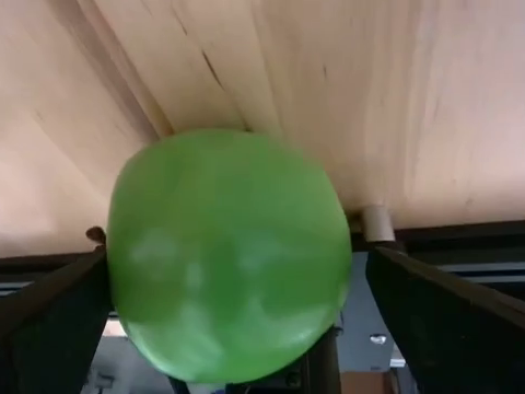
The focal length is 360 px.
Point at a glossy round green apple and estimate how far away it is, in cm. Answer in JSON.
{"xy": [228, 254], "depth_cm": 8.8}
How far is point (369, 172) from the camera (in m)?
0.144
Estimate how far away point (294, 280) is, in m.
0.093
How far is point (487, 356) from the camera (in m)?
0.066
